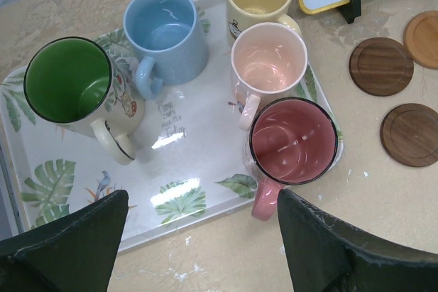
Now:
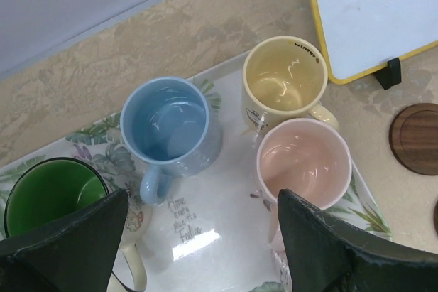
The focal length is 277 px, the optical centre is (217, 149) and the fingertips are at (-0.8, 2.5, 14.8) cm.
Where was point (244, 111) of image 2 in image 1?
[227, 29]
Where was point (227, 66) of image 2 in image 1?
out of view
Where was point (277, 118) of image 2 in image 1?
[251, 22]
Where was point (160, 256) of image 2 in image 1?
[148, 148]
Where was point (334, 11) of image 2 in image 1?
out of view
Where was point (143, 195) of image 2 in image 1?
[138, 80]
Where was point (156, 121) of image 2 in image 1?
[153, 37]
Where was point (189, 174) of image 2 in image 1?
[178, 82]
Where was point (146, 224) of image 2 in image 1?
[138, 120]
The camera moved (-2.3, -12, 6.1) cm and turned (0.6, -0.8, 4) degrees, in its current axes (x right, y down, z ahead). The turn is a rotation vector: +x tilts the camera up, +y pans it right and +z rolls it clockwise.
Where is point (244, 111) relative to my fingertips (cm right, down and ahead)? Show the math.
Match in image 1: (227, 29)
Lens distortion: small
Without the rotation = (227, 29) rotated by (-0.6, 0.8, -4) degrees = (223, 32)
Shift in y = 32 - 111 = -79 px
Pixels from centre = 32 - 149 = -117 px
Depth = (focal length · move down - pixels from centre · move ahead) / shift = (277 · (-12) - (-117) · 6.1) / (-79) = (-3324 - (-713.7)) / (-79) = -2610.3 / (-79) = 33.0 cm
Right of the camera = (x - centre x) · depth / focal length = (244 - 217) · 33.0 / 277 = 3.2 cm
Down from the camera = (y - centre y) · depth / focal length = (111 - 149) · 33.0 / 277 = -4.5 cm
Offset = (right, down, depth) - fingertips = (3.2, -4.5, 33.0) - (-0.8, 2.5, 14.8) = (4.0, -7.0, 18.2) cm
Would the fingertips close on that exact spot? no
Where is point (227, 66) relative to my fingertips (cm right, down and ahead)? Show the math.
Match in image 1: out of view, so can't triangulate
Depth by eye ≈ 35.9 cm
Right of the camera = (x - centre x) · depth / focal length = (227 - 217) · 35.9 / 277 = 1.3 cm
Down from the camera = (y - centre y) · depth / focal length = (66 - 149) · 35.9 / 277 = -10.8 cm
Offset = (right, down, depth) - fingertips = (1.3, -10.8, 35.9) - (-0.8, 2.5, 14.8) = (2.1, -13.3, 21.1) cm
Would the fingertips close on that exact spot? no
